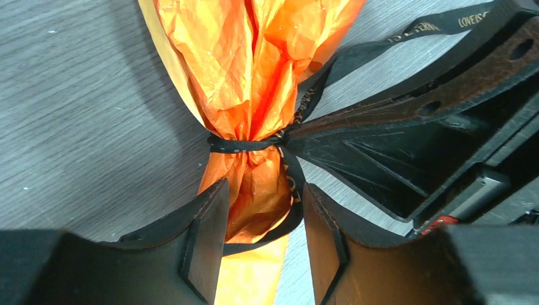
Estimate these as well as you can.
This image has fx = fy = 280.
**Someone behind the camera is looking at the black ribbon at x=454, y=21. Which way should they turn their head to see the crinkled orange paper cone at x=252, y=46, left or right?**
left

**Turn this photo 90° to the right: does the black ribbon at x=454, y=21 end up above or below the crinkled orange paper cone at x=252, y=46?**
below

**If the camera's far clipping plane were pulled steadily inward, which of the crinkled orange paper cone at x=252, y=46 or the black ribbon at x=454, y=21 would get clipped first?**
the black ribbon

